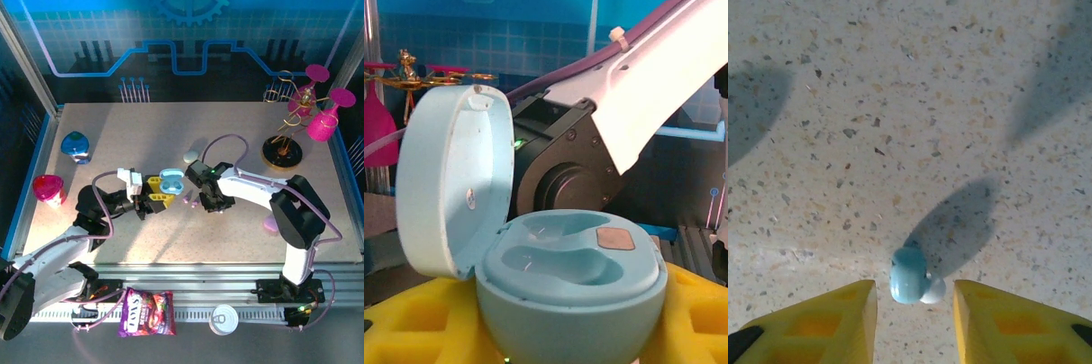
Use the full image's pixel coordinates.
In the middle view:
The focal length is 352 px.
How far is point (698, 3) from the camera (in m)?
0.238
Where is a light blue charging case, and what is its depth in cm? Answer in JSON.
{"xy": [571, 289], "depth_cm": 6.2}
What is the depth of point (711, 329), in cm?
7.2
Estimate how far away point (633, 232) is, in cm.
8.6
